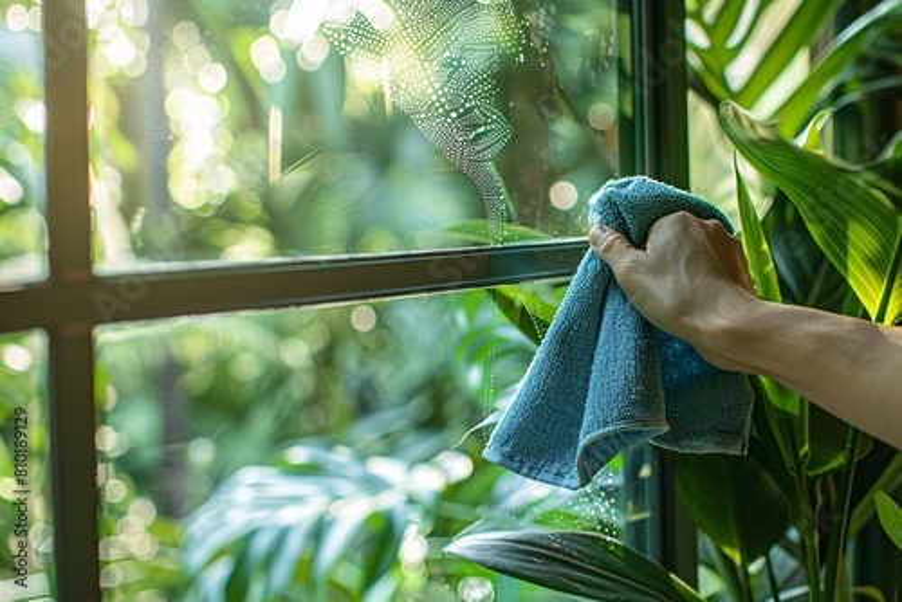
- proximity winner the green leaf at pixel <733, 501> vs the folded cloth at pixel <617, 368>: folded cloth
